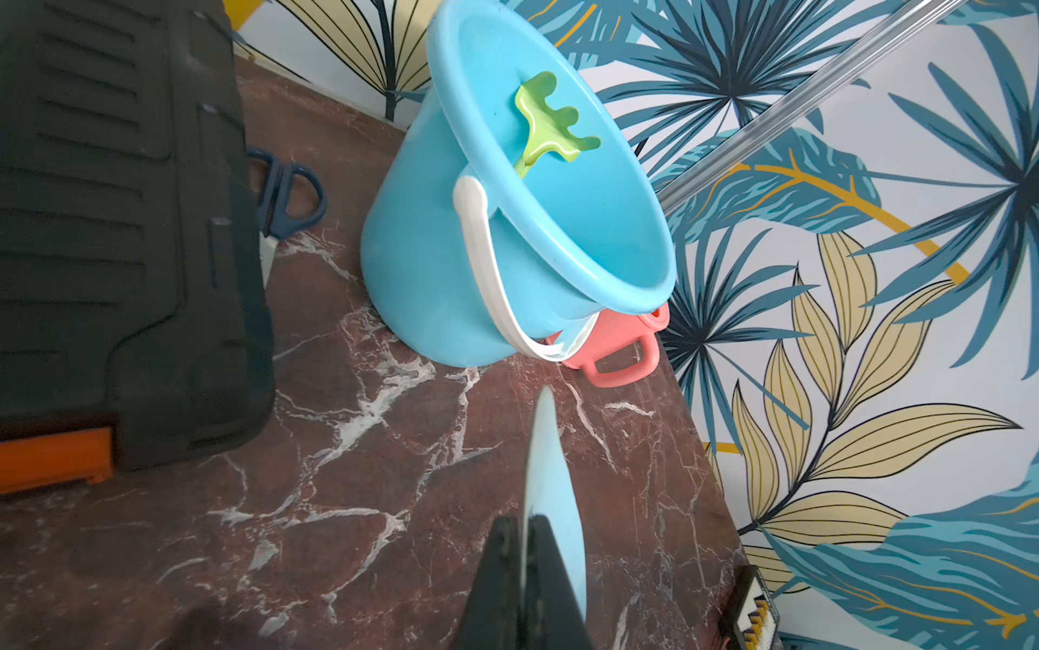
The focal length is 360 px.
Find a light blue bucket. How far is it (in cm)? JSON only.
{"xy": [557, 249], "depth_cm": 16.8}
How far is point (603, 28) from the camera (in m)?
0.419
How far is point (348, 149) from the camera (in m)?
0.349
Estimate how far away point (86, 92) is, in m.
0.157
